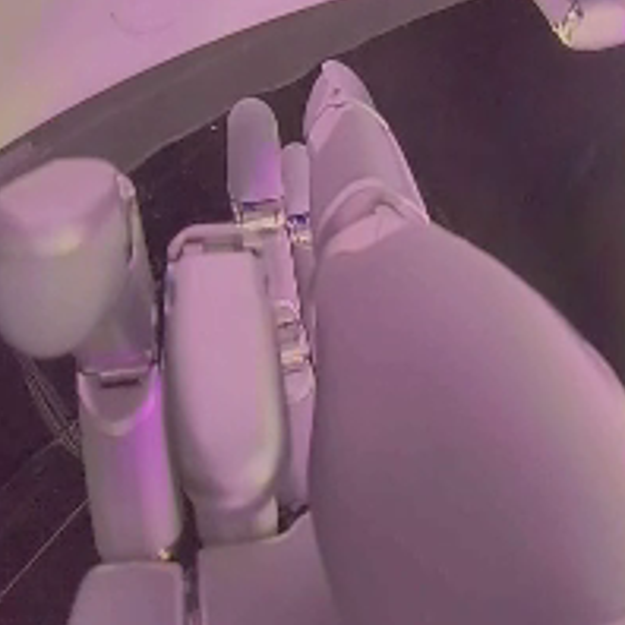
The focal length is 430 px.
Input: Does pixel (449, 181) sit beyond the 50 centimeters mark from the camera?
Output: Yes.
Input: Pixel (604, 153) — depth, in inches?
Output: Close to 31.3 inches.
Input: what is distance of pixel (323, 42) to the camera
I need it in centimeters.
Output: I'd say 35.4 centimeters.
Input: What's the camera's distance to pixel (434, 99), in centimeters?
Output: 94.6 centimeters.
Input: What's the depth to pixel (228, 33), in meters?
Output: Looks like 0.232 meters.
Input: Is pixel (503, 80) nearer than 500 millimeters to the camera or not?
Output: No.
